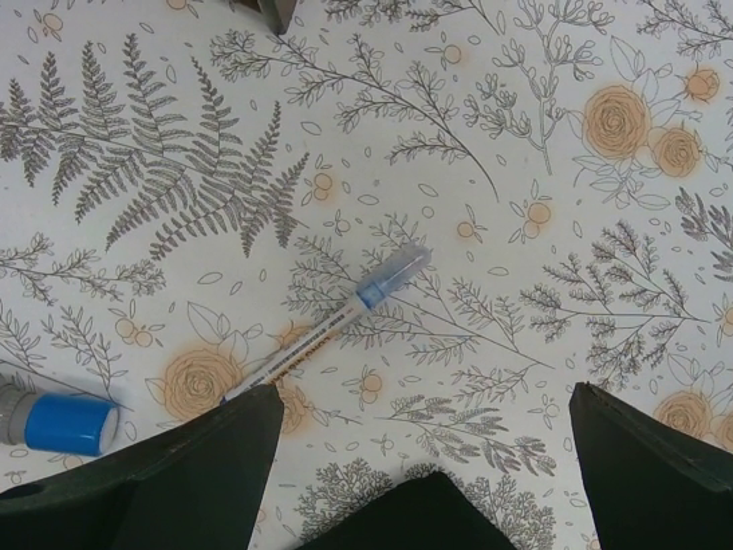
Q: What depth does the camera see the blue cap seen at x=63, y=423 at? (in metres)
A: Roughly 0.244 m.
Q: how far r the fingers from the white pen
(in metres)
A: Roughly 0.139 m.
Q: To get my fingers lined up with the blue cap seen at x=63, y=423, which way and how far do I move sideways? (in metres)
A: Left: 0.170 m.
